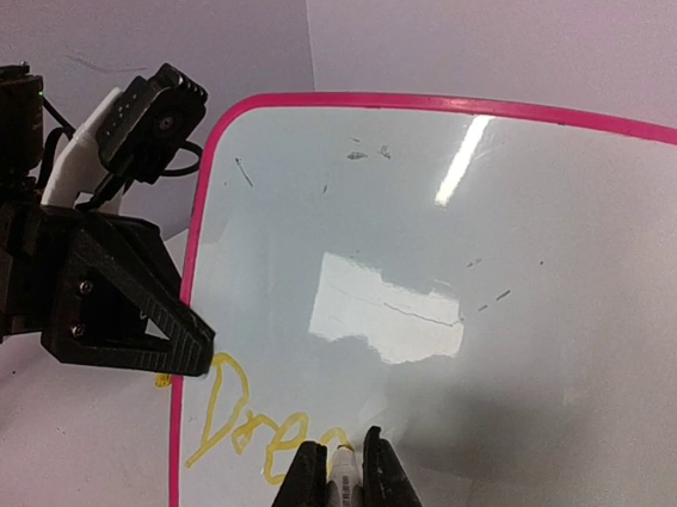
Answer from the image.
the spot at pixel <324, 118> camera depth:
15cm
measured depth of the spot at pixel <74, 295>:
16cm
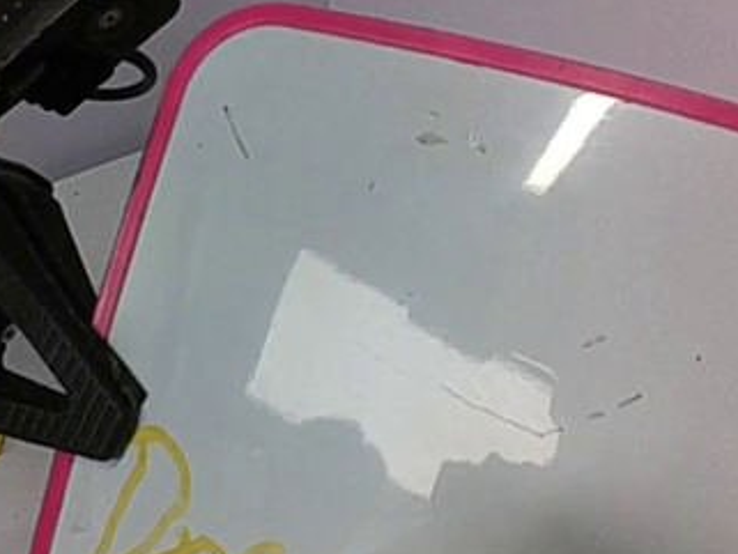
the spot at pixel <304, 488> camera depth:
17cm
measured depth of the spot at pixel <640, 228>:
16cm
